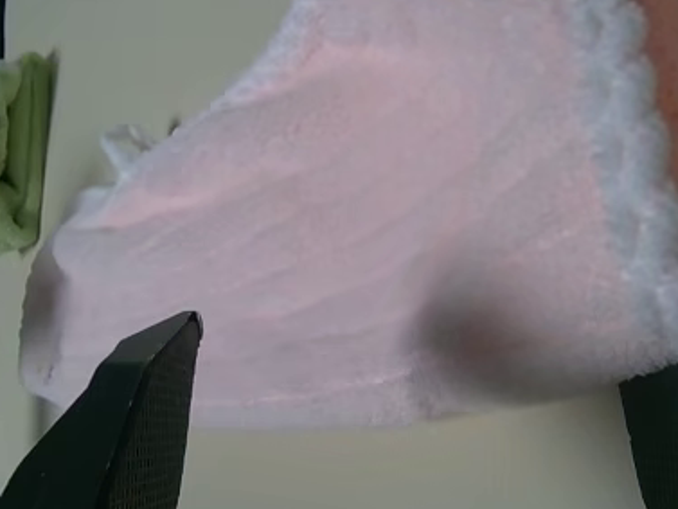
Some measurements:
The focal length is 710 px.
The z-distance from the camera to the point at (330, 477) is 22.8 centimeters.
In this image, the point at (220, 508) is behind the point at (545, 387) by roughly 14.9 centimeters.
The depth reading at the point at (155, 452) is 10.2 centimeters.
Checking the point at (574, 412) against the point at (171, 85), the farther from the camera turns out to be the point at (171, 85).
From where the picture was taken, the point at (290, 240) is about 22.9 centimeters away.
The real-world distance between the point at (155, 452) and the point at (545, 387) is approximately 7.9 centimeters.
